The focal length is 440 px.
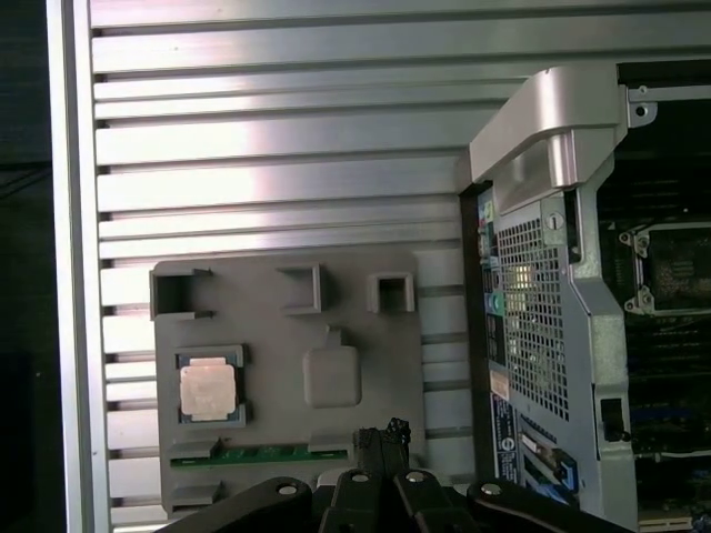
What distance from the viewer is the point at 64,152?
1.211 feet

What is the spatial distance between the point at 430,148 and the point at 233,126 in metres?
0.17

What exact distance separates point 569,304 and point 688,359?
0.21m

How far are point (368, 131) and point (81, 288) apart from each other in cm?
27.7

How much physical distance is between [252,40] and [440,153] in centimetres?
18.8

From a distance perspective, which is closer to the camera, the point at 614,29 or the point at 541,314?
the point at 541,314

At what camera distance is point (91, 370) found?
0.37m

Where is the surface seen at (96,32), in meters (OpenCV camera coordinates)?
(-0.223, -0.208, 0.376)

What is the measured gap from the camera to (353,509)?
92mm

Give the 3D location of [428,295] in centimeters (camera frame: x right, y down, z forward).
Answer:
(6.3, 2.0, 37.3)

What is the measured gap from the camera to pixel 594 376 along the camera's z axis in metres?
0.20

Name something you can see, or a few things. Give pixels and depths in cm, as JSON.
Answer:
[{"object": "narrow green circuit strip", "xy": [260, 453], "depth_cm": 34.5}, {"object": "cpu", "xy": [209, 388], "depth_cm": 34.5}]

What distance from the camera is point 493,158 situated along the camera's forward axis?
0.27 meters

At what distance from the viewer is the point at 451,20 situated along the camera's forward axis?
1.240 feet

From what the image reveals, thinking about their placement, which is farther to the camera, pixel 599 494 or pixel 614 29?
pixel 614 29

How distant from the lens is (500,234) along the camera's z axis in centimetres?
31.4

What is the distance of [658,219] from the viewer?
356mm

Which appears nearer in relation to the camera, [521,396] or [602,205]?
[521,396]
